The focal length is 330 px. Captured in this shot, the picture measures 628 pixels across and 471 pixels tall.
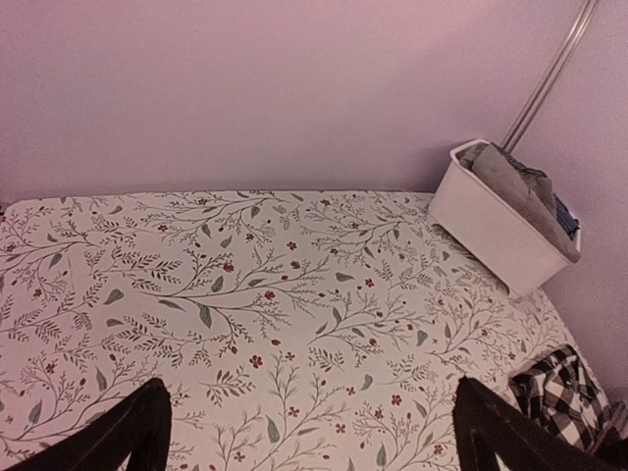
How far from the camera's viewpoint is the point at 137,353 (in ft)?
1.153

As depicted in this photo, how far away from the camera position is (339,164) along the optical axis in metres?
0.668

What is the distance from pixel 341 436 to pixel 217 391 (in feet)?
0.525

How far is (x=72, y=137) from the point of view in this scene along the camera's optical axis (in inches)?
16.38

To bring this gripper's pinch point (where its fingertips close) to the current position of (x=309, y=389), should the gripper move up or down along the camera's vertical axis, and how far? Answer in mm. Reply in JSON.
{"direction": "down", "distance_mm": 146}

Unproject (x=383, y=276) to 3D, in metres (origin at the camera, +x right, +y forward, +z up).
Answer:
(0.124, 0.563, -0.077)

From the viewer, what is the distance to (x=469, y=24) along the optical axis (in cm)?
49.8

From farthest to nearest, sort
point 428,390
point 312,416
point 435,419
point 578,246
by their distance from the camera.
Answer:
point 578,246, point 428,390, point 435,419, point 312,416

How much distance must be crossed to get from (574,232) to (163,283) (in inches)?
32.60

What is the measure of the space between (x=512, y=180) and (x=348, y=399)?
1.565 feet

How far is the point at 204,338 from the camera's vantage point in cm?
39.6

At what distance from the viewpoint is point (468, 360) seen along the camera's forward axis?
1.592 ft

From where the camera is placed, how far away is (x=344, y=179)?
70.4 centimetres

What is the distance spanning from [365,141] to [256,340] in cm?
43.1

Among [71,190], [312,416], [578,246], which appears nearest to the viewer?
[312,416]

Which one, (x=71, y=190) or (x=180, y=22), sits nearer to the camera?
(x=180, y=22)

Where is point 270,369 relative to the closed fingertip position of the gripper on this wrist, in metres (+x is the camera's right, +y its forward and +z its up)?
(-0.051, 0.300, -0.121)

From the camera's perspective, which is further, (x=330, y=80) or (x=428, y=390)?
(x=330, y=80)

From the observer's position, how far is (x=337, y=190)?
69.8 centimetres

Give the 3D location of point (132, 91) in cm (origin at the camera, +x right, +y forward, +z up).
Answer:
(-25.9, 41.1, 20.3)

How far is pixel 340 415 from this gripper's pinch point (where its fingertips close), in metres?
0.334

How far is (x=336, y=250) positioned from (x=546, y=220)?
39.7 cm

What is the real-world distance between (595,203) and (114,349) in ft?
3.226

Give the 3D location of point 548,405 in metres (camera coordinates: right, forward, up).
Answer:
(0.399, 0.412, -0.294)

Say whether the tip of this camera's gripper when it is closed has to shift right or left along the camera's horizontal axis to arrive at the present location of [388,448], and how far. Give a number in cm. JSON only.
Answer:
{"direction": "right", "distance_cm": 9.7}

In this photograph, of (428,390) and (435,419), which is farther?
(428,390)

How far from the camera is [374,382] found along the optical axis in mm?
419
